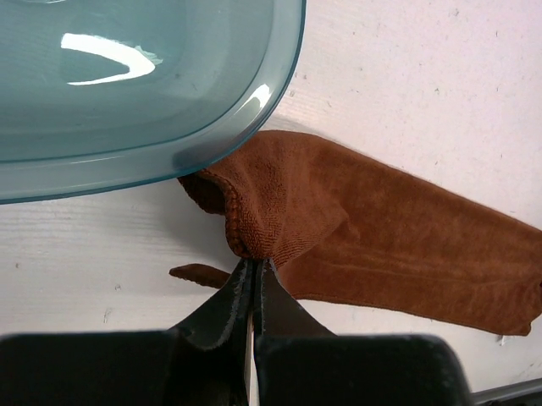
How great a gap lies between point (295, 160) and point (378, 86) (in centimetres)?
10.7

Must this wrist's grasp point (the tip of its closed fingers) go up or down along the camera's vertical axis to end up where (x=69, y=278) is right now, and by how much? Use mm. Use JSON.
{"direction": "down", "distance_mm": 25}

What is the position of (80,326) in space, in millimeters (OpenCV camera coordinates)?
(-140, 86, 232)

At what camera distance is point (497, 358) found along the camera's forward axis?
0.480m

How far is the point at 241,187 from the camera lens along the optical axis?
0.596 feet

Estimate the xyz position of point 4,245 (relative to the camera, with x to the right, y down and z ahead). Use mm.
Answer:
(-168, 25, 201)

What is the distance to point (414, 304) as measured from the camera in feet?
1.189

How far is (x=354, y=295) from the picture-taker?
0.320m

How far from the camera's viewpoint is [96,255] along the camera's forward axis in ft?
0.736

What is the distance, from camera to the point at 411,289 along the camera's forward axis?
1.152 ft

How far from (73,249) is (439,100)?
1.087ft

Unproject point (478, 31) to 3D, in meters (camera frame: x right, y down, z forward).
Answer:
(0.192, -0.165, 0.309)

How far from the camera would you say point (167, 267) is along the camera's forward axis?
9.72 inches

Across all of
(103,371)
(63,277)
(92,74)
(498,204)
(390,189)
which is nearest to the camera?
(103,371)

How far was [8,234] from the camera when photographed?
201 millimetres

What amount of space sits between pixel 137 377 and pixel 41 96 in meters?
0.216

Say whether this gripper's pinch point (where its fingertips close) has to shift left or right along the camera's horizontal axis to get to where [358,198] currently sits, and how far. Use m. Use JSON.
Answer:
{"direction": "right", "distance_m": 0.081}

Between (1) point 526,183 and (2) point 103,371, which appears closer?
(2) point 103,371

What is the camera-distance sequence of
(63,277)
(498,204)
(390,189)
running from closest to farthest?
1. (63,277)
2. (390,189)
3. (498,204)

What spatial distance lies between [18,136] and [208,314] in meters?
0.181

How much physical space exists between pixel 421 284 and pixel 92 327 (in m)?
0.313

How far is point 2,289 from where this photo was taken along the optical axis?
20.7 cm

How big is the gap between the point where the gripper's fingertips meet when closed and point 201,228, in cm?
11.3

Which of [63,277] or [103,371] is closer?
[103,371]

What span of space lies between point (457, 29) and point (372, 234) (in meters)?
0.204

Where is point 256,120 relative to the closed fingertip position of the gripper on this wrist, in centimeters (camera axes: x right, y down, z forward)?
(-0.4, -7.7, 5.7)

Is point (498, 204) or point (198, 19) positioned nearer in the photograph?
point (198, 19)
